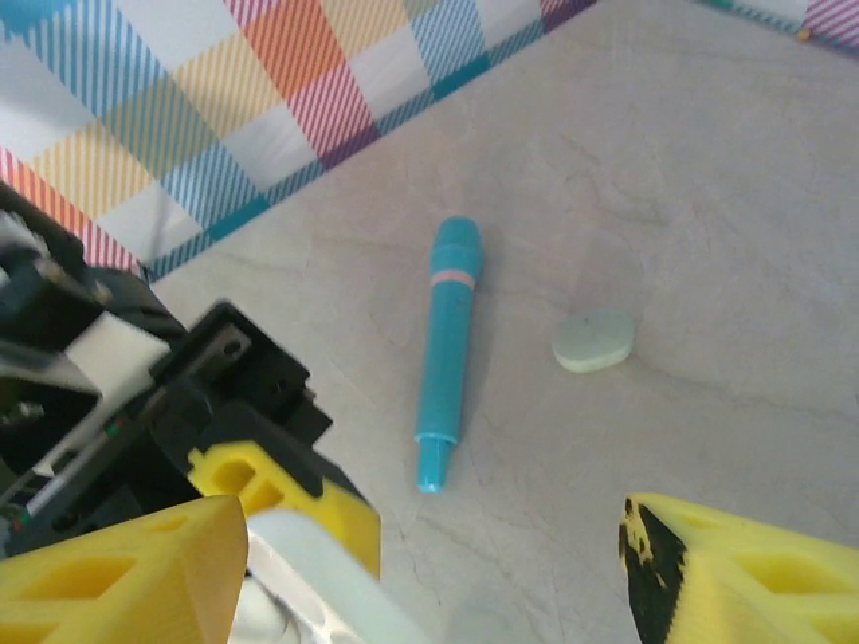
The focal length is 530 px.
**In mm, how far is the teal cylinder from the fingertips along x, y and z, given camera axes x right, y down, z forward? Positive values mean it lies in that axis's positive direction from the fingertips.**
(20, -15, 319)

